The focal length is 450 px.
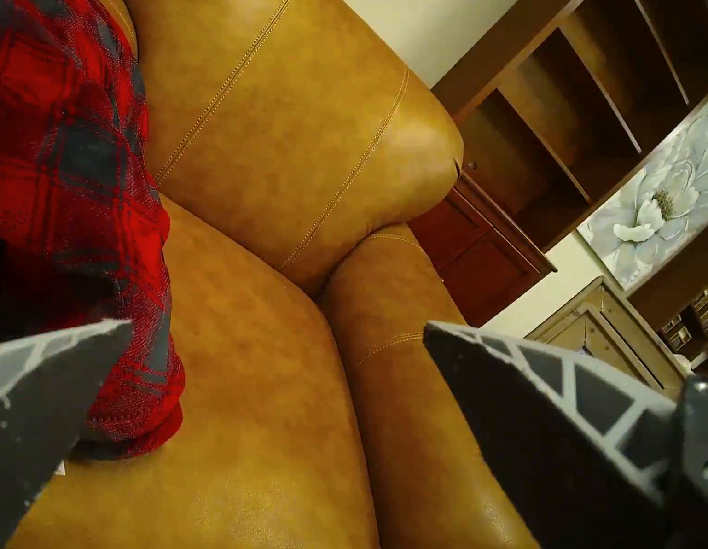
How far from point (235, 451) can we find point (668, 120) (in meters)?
2.346

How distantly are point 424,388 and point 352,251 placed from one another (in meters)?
0.344

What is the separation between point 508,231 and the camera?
194.1 cm

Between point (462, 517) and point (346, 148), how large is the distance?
59.2 cm

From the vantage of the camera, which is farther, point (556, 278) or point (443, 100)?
point (556, 278)

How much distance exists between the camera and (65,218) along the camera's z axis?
9.06 inches

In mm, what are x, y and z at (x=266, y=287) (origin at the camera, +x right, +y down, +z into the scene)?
(-129, 23, 680)

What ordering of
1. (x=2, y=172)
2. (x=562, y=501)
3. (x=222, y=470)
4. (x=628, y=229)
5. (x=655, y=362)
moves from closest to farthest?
(x=562, y=501) → (x=2, y=172) → (x=222, y=470) → (x=655, y=362) → (x=628, y=229)

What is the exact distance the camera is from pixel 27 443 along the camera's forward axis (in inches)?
2.73

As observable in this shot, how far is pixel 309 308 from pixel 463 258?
1331 mm

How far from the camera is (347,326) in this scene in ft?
2.594

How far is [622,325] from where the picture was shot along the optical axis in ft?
3.662

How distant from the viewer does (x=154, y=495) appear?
0.359 m

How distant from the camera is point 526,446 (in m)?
0.084

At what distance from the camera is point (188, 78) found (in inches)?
25.57

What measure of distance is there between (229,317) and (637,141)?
2.196 metres

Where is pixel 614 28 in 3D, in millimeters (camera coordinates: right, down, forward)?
(1186, -1050, 1851)

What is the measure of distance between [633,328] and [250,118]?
100.9 cm

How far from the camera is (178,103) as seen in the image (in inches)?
25.74

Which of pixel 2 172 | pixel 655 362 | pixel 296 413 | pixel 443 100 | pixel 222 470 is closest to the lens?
pixel 2 172

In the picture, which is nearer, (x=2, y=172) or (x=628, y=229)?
(x=2, y=172)

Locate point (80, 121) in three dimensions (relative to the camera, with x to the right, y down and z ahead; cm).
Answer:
(-17.6, -9.7, 25.4)

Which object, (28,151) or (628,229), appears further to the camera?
(628,229)
